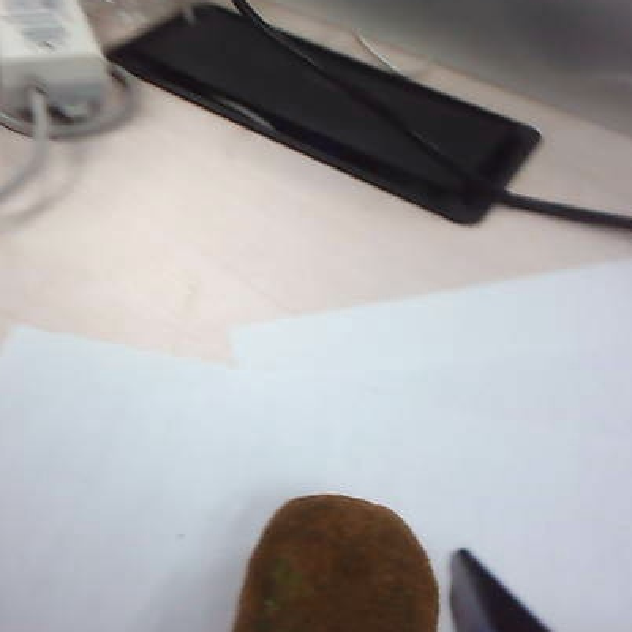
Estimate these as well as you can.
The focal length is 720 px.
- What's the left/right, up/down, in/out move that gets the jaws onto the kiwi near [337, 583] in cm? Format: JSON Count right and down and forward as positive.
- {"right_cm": 3.5, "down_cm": 8.6, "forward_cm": 5.9}
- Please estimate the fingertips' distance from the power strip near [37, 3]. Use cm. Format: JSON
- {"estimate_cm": 41.8}
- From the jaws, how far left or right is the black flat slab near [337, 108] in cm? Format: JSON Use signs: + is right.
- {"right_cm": 6.5}
